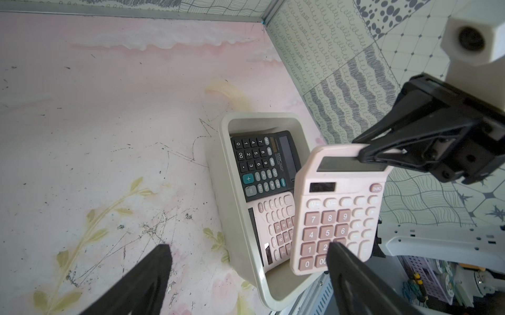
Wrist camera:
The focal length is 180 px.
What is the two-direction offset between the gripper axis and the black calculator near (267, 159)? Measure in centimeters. right: 3.7cm, then down: 8.6cm
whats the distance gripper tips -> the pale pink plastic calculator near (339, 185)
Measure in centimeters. ~14.0cm
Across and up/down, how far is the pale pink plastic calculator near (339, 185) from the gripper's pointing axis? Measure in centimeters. right: 9.9cm, then down: 2.9cm
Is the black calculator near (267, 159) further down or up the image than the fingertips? up
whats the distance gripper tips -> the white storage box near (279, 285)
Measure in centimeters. ~25.3cm
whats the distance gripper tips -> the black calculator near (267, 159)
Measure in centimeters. ~27.3cm
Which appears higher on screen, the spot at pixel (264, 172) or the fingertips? the spot at pixel (264, 172)
